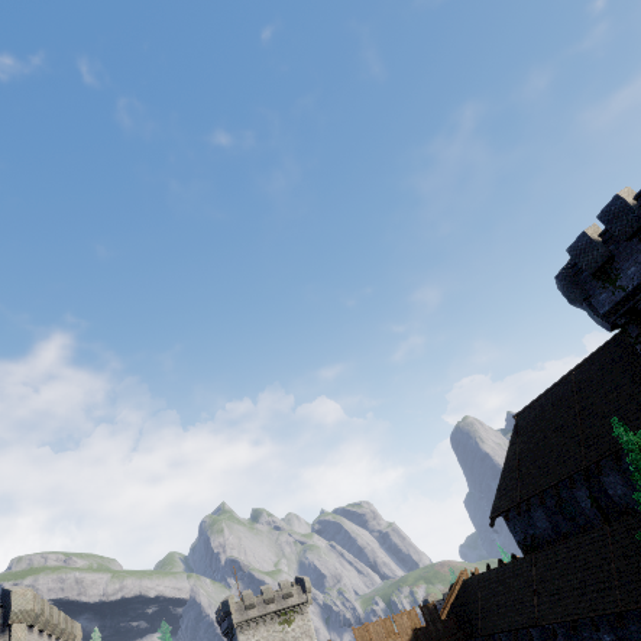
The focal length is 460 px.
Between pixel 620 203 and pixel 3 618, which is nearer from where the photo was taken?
pixel 620 203

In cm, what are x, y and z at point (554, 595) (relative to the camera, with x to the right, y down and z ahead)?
(1212, 1460, 2556)

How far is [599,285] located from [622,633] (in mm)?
15921

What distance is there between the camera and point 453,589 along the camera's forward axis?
114 feet

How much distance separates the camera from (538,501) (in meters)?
28.7

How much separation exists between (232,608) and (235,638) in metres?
3.38

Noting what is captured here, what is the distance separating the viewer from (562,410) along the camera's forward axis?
2980cm

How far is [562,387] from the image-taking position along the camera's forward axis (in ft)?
101

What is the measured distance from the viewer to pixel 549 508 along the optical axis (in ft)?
95.2

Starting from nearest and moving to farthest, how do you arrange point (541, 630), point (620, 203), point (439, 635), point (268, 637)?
point (620, 203) → point (541, 630) → point (439, 635) → point (268, 637)

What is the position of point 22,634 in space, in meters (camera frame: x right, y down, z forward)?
(-18.03, 18.93, 25.45)

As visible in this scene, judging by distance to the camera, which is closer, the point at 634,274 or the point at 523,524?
the point at 634,274

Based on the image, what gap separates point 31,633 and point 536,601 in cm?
3094

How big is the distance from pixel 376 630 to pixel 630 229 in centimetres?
2698

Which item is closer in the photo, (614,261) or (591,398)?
(614,261)

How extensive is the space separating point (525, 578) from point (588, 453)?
338 inches

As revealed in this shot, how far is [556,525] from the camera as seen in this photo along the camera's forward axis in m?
28.7

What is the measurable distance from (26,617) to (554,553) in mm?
31228

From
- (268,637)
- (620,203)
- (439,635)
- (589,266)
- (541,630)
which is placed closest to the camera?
(620,203)

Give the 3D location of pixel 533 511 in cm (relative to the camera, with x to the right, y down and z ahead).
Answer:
(1284, 1190, 2991)

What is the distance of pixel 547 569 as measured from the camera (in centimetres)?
2682

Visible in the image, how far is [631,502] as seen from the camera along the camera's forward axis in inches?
956

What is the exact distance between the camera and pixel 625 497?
2452cm
